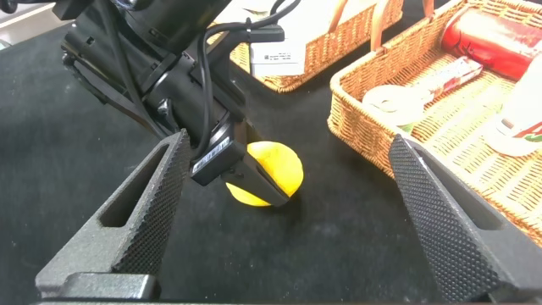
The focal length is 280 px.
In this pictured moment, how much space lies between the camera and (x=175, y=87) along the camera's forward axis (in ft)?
0.695

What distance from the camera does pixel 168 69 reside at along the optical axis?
0.209 metres

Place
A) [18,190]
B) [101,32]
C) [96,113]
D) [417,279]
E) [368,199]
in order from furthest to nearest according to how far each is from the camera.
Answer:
[96,113]
[18,190]
[368,199]
[417,279]
[101,32]

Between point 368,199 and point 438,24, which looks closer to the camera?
point 368,199

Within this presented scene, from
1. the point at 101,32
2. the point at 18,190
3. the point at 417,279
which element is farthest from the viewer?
the point at 18,190

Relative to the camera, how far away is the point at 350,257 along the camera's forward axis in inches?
10.41

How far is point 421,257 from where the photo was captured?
256 mm

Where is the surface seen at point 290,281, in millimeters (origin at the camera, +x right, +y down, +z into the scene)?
(20, 119, 258)

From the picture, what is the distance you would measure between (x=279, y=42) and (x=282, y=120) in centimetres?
16.2

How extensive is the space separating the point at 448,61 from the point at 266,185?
14.21 inches

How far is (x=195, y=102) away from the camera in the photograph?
0.220m

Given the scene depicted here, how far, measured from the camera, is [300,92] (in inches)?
16.34

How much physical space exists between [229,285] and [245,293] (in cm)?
1.7

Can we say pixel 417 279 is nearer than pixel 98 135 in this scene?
Yes

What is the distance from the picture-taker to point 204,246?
0.288m

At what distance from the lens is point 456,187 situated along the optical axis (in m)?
0.093

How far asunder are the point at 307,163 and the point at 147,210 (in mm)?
264

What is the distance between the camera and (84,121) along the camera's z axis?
16.92 inches

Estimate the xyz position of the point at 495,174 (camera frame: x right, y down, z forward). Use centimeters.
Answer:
(24.2, 2.1, 29.1)

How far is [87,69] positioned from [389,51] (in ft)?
1.093

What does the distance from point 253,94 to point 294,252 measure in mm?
248

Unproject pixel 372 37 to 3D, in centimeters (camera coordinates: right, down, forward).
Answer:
(12.7, -14.5, 33.7)

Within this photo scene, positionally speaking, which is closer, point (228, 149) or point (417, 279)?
point (228, 149)
